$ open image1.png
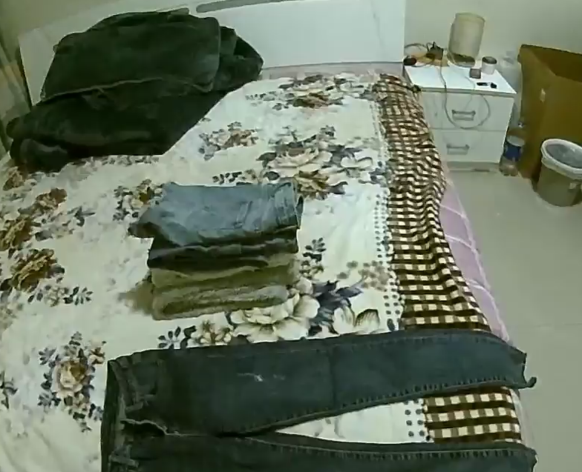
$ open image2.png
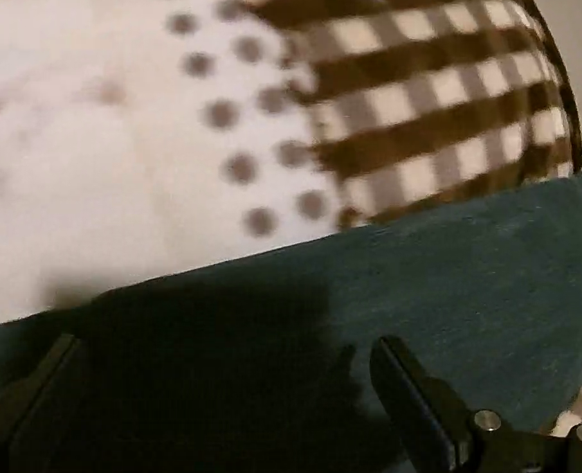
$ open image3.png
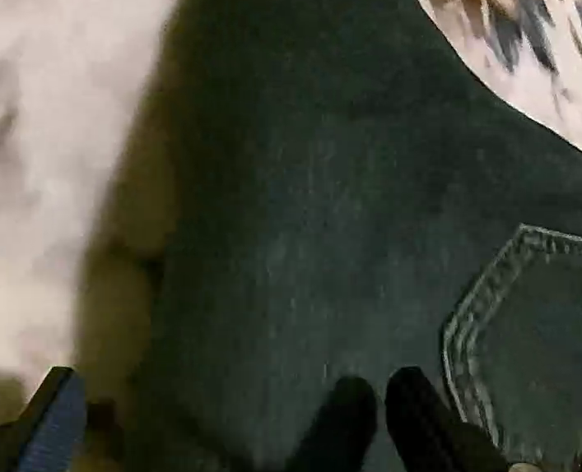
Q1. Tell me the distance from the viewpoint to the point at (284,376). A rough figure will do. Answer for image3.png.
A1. 108 mm.

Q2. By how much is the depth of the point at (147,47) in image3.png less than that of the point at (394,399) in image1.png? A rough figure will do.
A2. 449 mm.

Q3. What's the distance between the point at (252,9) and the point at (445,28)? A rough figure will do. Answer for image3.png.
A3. 105 mm.

